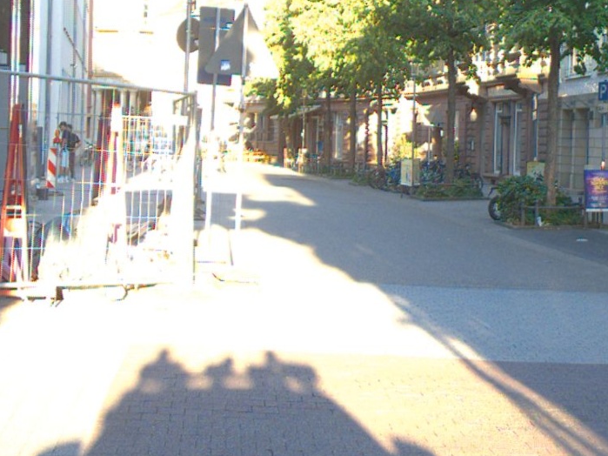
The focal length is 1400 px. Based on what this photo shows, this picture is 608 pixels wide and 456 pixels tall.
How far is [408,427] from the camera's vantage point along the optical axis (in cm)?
813

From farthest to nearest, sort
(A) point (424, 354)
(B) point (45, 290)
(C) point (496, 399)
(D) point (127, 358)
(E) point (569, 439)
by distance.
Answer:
(B) point (45, 290) > (A) point (424, 354) > (D) point (127, 358) > (C) point (496, 399) > (E) point (569, 439)

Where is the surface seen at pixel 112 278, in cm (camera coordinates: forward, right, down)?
(1376, -185, 46)

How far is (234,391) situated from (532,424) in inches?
74.5

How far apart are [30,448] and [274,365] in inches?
117

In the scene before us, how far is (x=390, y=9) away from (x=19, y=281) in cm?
3133

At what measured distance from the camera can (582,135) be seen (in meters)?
49.8

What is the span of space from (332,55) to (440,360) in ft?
160

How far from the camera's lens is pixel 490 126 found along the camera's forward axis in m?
61.2

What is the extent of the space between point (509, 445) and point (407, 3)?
123 ft

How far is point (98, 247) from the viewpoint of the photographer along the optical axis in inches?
546

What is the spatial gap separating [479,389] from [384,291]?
7063mm

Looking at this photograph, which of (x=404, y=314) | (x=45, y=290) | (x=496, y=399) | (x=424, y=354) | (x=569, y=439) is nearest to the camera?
(x=569, y=439)

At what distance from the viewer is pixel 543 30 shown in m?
29.4

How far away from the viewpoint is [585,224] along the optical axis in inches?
1236

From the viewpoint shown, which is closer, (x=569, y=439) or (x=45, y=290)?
(x=569, y=439)

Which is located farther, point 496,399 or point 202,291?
point 202,291

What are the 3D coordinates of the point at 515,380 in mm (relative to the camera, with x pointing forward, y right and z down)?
(9995, 1504, 1032)

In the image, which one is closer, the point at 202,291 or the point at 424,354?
the point at 424,354

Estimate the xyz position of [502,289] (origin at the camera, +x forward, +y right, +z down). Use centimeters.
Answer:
(1740, 247, 72)

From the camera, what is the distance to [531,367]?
10.8 meters

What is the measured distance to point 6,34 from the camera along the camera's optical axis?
90.4 feet

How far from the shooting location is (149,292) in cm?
1443
